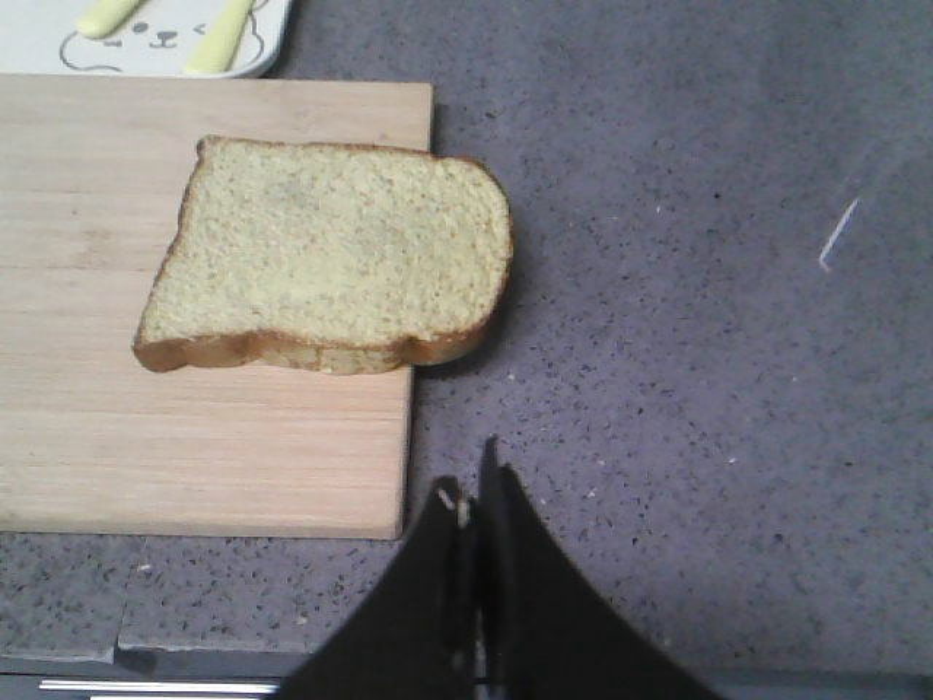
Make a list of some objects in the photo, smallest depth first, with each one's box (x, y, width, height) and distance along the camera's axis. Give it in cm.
bread slice: [133, 136, 380, 237], 29.5 cm
wooden cutting board: [0, 74, 432, 464], 34.2 cm
yellow utensil: [184, 0, 70, 74], 40.3 cm
white tray: [0, 0, 292, 79], 42.0 cm

